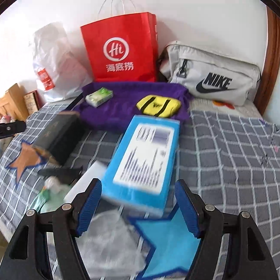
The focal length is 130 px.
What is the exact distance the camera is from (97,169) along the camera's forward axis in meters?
0.189

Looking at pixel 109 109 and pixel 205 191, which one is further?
pixel 109 109

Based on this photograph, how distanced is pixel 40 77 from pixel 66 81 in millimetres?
127

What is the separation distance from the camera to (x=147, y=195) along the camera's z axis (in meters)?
0.153

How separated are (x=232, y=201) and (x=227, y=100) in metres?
0.327

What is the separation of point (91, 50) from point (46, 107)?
301 millimetres

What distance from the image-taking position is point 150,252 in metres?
0.140

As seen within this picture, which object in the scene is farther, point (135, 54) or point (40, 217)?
point (135, 54)

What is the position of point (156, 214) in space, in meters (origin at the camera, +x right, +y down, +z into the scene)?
(0.023, 0.106, 0.169)

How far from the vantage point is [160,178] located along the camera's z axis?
16.5cm

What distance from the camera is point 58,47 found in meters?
0.299

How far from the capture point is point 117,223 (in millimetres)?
175

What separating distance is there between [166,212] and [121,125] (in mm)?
193

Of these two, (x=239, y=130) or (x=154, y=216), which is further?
(x=239, y=130)

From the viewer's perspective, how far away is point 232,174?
203mm

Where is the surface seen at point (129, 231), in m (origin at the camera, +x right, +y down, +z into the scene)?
(-0.016, 0.137, 0.166)

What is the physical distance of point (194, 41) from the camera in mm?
362
